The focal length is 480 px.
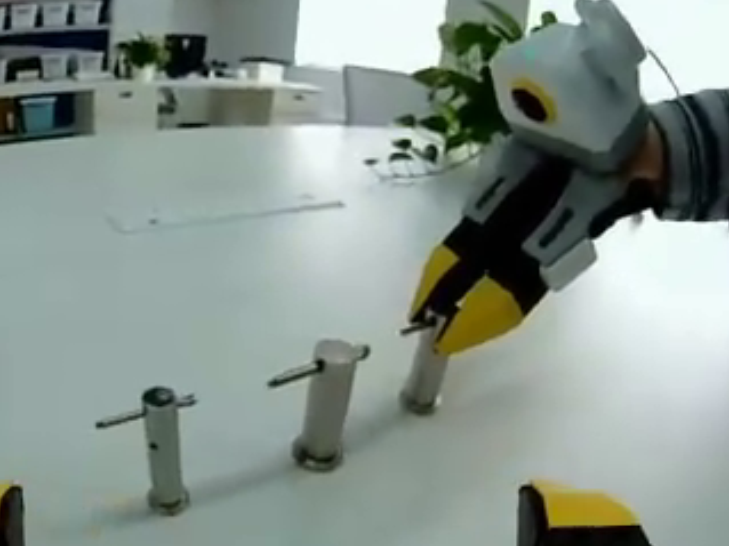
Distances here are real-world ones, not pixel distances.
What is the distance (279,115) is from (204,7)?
284.2cm

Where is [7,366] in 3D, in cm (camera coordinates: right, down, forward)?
(-21.3, 5.8, 23.1)

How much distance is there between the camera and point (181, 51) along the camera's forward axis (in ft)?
10.893

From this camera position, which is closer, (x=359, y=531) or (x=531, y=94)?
(x=359, y=531)

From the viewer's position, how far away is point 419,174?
0.896m

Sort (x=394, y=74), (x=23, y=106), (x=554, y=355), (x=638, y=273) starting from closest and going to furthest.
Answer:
(x=554, y=355) → (x=638, y=273) → (x=394, y=74) → (x=23, y=106)

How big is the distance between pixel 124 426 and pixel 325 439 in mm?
105

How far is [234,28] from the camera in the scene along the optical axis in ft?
16.787

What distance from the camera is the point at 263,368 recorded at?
0.289 m

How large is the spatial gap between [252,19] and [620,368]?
217.80 inches

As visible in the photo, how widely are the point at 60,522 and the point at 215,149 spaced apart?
809 millimetres

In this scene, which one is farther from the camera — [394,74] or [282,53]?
[282,53]

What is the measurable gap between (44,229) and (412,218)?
446mm

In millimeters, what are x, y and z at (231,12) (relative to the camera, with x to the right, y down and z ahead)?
(-1450, -3163, 5077)

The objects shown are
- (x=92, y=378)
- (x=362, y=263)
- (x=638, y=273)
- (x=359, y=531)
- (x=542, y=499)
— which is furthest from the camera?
(x=638, y=273)

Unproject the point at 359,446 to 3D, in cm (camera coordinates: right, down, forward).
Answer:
(0.0, 9.1, 24.4)

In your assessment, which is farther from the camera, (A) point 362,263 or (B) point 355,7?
(B) point 355,7

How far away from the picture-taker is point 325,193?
68.1 cm

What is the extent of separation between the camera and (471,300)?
0.814 feet

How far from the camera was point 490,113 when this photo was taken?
2.680ft

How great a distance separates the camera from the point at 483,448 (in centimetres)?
25.8

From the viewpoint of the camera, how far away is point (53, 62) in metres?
3.774

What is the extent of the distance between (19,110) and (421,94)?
3881 mm
